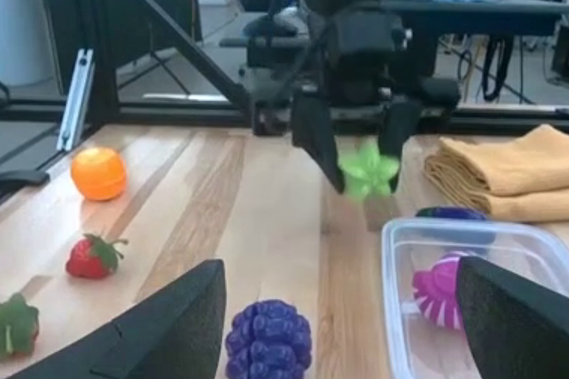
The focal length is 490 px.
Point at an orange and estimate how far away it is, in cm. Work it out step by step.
Location: (99, 175)
Opposite edges: (71, 174), (125, 174)
Apparent span = 125 − 71 = 54 px
Actual span ≈ 5.1 cm
Distance from the camera = focal length × actual span ÷ apparent span = 490 × 5.1 ÷ 54 = 46.3 cm
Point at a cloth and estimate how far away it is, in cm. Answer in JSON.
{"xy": [536, 179], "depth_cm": 48.7}
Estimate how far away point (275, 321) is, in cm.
27.1
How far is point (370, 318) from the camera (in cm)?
34.3
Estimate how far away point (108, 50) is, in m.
0.689
